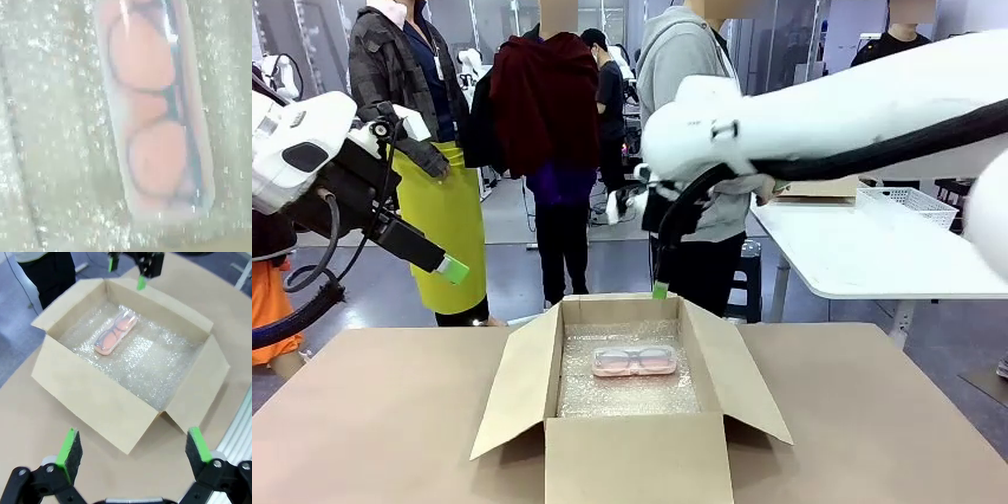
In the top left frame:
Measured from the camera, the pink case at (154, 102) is 0.300 metres away.
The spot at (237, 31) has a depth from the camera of 0.306 metres.
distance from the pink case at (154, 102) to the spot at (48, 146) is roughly 0.084 metres
